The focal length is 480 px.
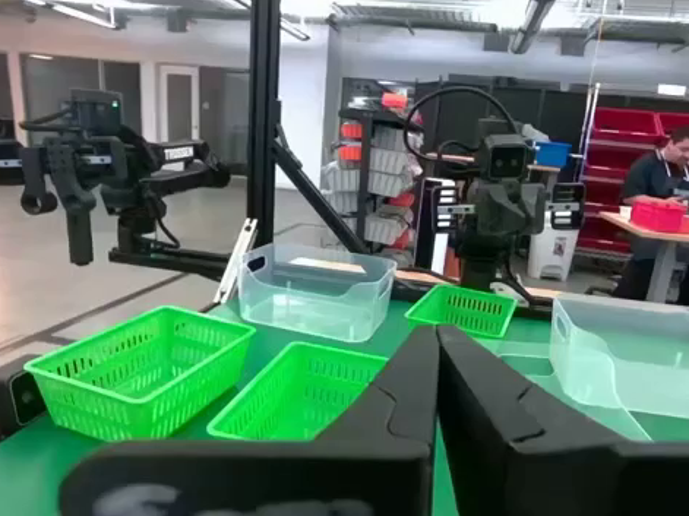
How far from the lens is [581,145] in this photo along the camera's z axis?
3440 mm

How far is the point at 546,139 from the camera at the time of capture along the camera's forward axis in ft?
11.374

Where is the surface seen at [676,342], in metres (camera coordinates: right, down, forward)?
(0.409, 0.105, 0.547)

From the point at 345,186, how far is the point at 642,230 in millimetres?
1446

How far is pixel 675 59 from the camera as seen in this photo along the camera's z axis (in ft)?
12.711

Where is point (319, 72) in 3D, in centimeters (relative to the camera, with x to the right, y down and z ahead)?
(-22.2, -171.6, 442.7)

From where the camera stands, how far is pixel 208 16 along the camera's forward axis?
14.405 ft

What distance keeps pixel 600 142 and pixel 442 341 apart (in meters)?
3.874

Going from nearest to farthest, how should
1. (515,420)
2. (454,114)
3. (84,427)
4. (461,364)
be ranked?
1. (515,420)
2. (461,364)
3. (84,427)
4. (454,114)

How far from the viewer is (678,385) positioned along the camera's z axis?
44.6cm

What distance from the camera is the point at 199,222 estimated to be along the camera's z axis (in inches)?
163.29

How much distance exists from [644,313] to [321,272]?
1.452 feet

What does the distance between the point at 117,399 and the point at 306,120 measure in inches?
173.28

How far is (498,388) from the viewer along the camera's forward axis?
0.232 ft

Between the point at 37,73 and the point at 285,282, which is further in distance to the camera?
the point at 37,73

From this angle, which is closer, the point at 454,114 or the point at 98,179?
the point at 98,179

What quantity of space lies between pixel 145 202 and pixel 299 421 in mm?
543

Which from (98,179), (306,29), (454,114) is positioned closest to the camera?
(98,179)

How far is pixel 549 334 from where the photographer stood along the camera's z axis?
0.639 m

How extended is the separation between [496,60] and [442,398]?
4.735 metres

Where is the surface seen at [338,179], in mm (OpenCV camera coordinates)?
(-26, -416, 2523)

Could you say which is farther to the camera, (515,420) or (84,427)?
(84,427)

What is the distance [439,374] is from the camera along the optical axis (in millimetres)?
80
